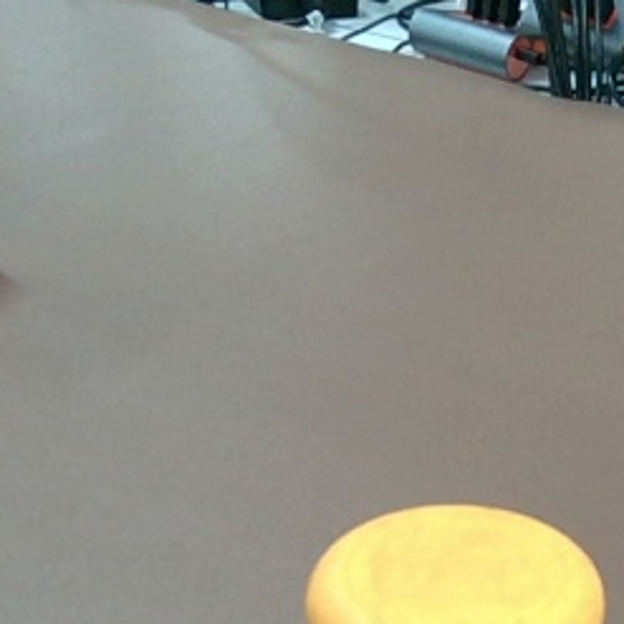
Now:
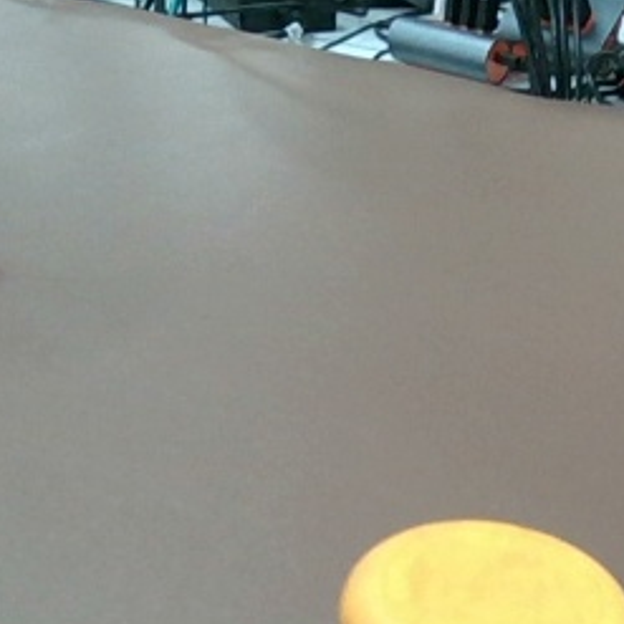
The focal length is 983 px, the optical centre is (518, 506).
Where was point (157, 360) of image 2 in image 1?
[171, 384]
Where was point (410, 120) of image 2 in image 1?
[428, 122]
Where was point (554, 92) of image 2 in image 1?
[574, 90]
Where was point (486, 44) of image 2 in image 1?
[507, 39]
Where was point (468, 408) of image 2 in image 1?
[475, 442]
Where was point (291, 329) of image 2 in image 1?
[304, 353]
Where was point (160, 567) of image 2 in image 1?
[170, 608]
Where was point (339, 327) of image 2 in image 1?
[351, 352]
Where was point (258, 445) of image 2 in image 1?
[268, 480]
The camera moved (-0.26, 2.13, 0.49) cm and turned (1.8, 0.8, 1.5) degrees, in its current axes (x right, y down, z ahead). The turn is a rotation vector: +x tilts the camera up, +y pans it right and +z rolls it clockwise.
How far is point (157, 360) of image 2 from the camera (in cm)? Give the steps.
In image 1: (171, 384)
Lens distortion: small
Without the rotation = (171, 384) rotated by (-1.8, -0.8, -1.5) degrees = (154, 424)
Shift in y = 424 − 360 = 64 px
Pixels from centre = 424 − 506 = -82 px
Depth = (focal length × move down − pixels from centre × move ahead) / shift = (983 × 2.13 − (-82) × 0.49) / 64 = (2093.79 − (-40.18)) / 64 = 2133.97 / 64 = 33.3 cm
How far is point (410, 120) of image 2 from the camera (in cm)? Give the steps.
In image 1: (428, 122)
Lens distortion: small
Without the rotation = (428, 122) rotated by (-1.8, -0.8, -1.5) degrees = (406, 159)
Shift in y = 159 − 120 = 39 px
Pixels from centre = 159 − 506 = -347 px
Depth = (focal length × move down − pixels from centre × move ahead) / shift = (983 × 2.13 − (-347) × 0.49) / 39 = (2093.79 − (-170.03)) / 39 = 2263.82 / 39 = 58.0 cm
